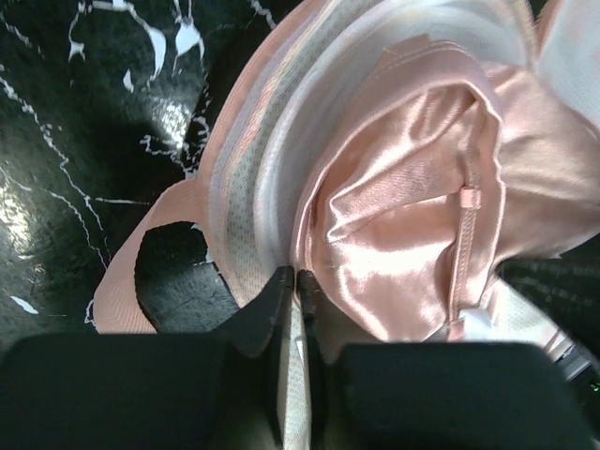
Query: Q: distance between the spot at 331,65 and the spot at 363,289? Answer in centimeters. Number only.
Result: 9.3
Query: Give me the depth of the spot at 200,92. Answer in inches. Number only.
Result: 5.1
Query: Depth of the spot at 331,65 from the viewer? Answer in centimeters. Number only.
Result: 12.5
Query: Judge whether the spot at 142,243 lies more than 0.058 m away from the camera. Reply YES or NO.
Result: YES.
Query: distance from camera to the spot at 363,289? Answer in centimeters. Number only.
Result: 16.4
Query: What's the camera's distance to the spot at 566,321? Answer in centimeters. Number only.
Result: 16.1
